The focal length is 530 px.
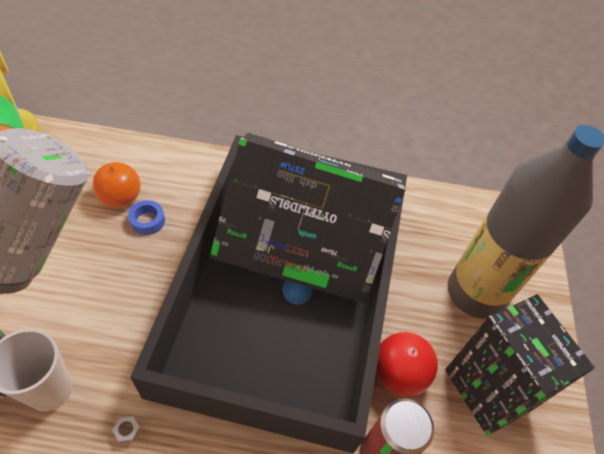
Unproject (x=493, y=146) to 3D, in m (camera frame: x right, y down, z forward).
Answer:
(0.761, -0.321, 2.118)

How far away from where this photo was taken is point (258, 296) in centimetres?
72.6

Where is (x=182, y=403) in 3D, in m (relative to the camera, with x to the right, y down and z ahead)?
(-0.138, 0.203, 0.616)

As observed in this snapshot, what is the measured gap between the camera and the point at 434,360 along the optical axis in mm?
632

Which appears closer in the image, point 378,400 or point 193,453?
point 193,453

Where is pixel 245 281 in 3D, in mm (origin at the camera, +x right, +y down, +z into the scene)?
(-78, 76, 737)

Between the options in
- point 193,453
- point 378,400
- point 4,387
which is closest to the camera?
point 4,387

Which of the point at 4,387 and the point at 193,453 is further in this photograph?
the point at 193,453

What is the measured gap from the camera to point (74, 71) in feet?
7.113

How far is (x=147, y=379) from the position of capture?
1.896 feet

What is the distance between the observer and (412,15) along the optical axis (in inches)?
102.03

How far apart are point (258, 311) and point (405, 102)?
1.709m

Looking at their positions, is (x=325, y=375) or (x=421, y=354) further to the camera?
(x=325, y=375)

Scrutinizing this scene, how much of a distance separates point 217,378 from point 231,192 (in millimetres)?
228

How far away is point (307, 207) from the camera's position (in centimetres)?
65.2

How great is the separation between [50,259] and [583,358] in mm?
668

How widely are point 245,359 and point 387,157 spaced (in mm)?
1484

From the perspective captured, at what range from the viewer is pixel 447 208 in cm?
84.5

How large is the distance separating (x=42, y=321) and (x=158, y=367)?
175 mm

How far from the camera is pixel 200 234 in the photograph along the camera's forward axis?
69.0cm

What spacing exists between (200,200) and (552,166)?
494 mm

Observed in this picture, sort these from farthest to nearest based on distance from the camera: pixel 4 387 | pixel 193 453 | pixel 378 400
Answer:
pixel 378 400, pixel 193 453, pixel 4 387

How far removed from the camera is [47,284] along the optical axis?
2.349ft
